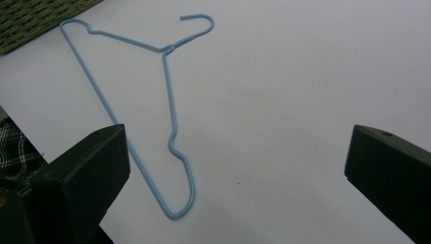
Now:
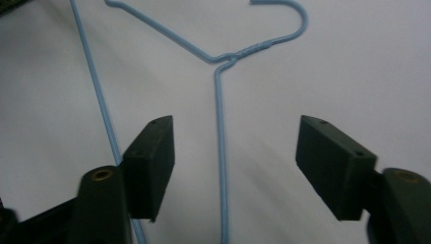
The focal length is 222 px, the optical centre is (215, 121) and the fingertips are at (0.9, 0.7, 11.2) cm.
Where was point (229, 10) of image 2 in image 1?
[167, 24]
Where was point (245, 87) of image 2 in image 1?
[181, 60]
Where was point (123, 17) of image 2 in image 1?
[102, 39]
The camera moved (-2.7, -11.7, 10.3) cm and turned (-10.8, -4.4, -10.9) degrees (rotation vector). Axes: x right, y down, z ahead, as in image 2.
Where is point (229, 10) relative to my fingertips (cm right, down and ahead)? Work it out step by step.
Match in image 1: (167, 24)
Lens distortion: small
Without the rotation = (167, 24) rotated by (10.8, 4.4, 10.9) degrees = (205, -36)
Disparity in y = -36 - 10 = -46 px
Pixels from centre = -36 - 121 = -157 px
Depth = (focal length · move down - pixels from centre · move ahead) / disparity = (222 · (-11.7) - (-157) · 10.3) / (-46) = (-2597.4 - (-1617.1)) / (-46) = -980.3 / (-46) = 21.3 cm
Right of the camera = (x - centre x) · depth / focal length = (229 - 215) · 21.3 / 222 = 1.3 cm
Down from the camera = (y - centre y) · depth / focal length = (10 - 121) · 21.3 / 222 = -10.7 cm
Offset = (right, down, depth) - fingertips = (1.3, -10.7, 21.3) - (0.9, 0.7, 11.2) = (0.4, -11.4, 10.1) cm
Between the fingers? no
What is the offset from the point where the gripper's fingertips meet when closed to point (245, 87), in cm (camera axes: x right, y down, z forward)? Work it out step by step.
Match in image 1: (181, 60)
Lens distortion: small
Without the rotation = (181, 60) rotated by (10.8, 4.4, 10.9) degrees = (213, 9)
Disparity in y = 9 - 87 = -78 px
Pixels from centre = 9 - 121 = -112 px
Depth = (focal length · move down - pixels from centre · move ahead) / disparity = (222 · (-11.7) - (-112) · 10.3) / (-78) = (-2597.4 - (-1153.6)) / (-78) = -1443.8 / (-78) = 18.5 cm
Right of the camera = (x - centre x) · depth / focal length = (245 - 215) · 18.5 / 222 = 2.5 cm
Down from the camera = (y - centre y) · depth / focal length = (87 - 121) · 18.5 / 222 = -2.8 cm
Offset = (right, down, depth) - fingertips = (2.5, -2.8, 18.5) - (0.9, 0.7, 11.2) = (1.6, -3.5, 7.3) cm
Between the fingers? no
